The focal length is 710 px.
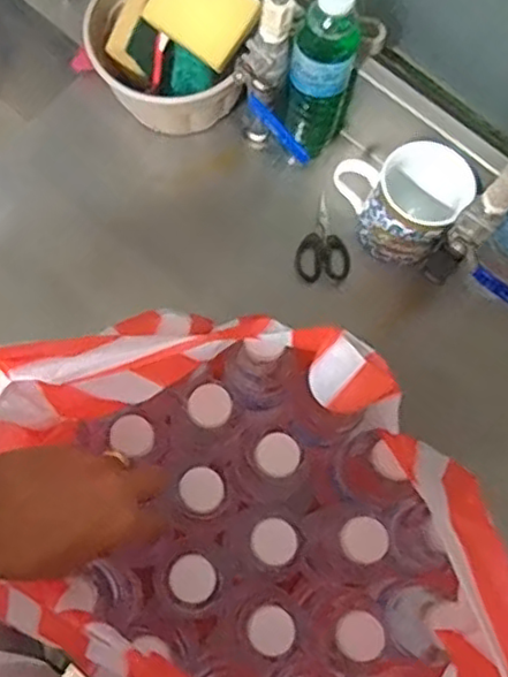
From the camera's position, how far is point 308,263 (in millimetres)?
765

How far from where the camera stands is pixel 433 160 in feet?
2.324

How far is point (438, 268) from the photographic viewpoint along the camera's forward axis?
763 millimetres

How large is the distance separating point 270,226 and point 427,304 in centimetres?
20.5

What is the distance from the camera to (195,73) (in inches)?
29.23

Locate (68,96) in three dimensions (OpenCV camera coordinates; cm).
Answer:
(-20.4, -26.5, 76.9)

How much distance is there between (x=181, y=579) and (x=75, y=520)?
0.109m

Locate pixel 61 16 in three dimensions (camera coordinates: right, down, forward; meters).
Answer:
(-0.240, -0.398, 0.873)

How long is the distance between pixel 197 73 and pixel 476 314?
0.409 m

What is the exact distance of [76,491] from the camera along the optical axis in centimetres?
40.7

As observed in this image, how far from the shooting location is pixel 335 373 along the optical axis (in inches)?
17.70

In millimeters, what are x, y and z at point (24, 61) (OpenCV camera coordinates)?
(-383, -461, 1166)

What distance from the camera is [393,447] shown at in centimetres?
51.0

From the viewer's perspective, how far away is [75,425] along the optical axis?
491 mm

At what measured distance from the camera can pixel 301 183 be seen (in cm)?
83.1

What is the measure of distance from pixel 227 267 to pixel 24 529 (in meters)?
0.524
